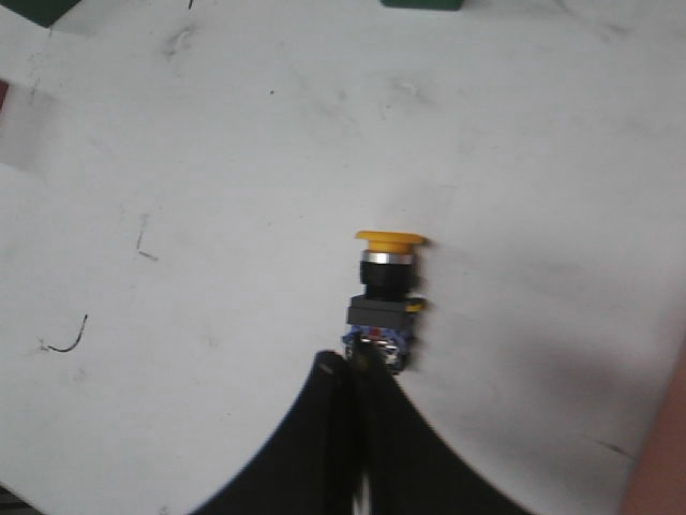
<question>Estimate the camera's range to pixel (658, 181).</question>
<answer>The estimated depth of pixel (658, 181) from the camera is 27.2 centimetres.</answer>
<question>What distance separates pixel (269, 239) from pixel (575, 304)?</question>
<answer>Pixel (575, 304) lies at a distance from pixel (269, 239) of about 18.3 centimetres.</answer>
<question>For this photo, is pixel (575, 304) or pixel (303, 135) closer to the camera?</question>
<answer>Of pixel (303, 135) and pixel (575, 304), the one nearer the lens is pixel (575, 304).</answer>
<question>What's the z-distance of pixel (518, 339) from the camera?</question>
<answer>Along the camera's viewing axis, pixel (518, 339) is 28.9 centimetres out.</answer>
